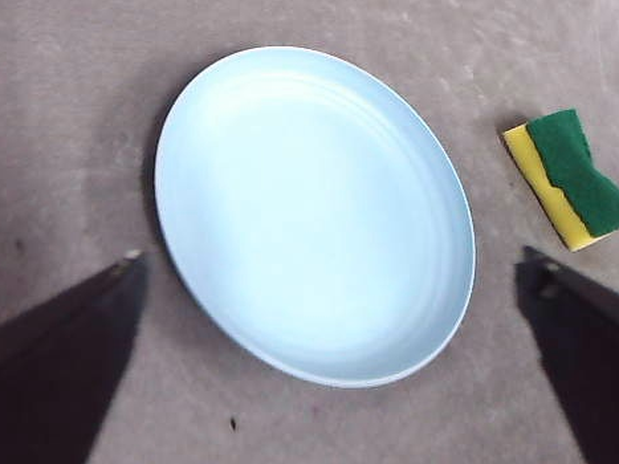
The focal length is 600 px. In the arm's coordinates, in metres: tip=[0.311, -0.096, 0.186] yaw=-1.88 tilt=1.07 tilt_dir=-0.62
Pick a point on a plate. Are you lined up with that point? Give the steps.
Plate: pixel (314, 207)
Where the gripper would land, going straight down: (139, 425)
Offset right in the image: about 0.078 m
Offset up in the image: about 0.124 m
Image right, in the arm's axes = (cos(yaw), sin(yaw)) = (cos(-1.88), sin(-1.88)) = (-0.304, -0.953)
Image up, in the arm's axes = (-sin(yaw), cos(yaw)) = (0.953, -0.304)
Move = offset right * image right + offset up * image up = 0.078 * (-0.304, -0.953) + 0.124 * (0.953, -0.304) = (0.094, -0.112) m
New position = tip + move = (0.311, -0.096) + (0.094, -0.112) = (0.405, -0.208) m
Length of the move = sqrt(0.094^2 + (-0.112)^2) = 0.146 m
Lined up (within 0.02 m)? 0.146 >= 0.02, so no
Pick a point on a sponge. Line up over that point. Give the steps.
Sponge: pixel (585, 206)
Where the gripper would land, going straight down: (139, 425)
Offset right in the image: about 0.287 m
Offset up in the image: about 0.169 m
Image right, in the arm's axes = (cos(yaw), sin(yaw)) = (cos(-1.88), sin(-1.88)) = (-0.304, -0.953)
Image up, in the arm's axes = (-sin(yaw), cos(yaw)) = (0.953, -0.304)
Move = offset right * image right + offset up * image up = 0.287 * (-0.304, -0.953) + 0.169 * (0.953, -0.304) = (0.074, -0.325) m
New position = tip + move = (0.311, -0.096) + (0.074, -0.325) = (0.385, -0.421) m
Length of the move = sqrt(0.074^2 + (-0.325)^2) = 0.333 m
Already lined up (within 0.02 m)? 0.333 >= 0.02, so no
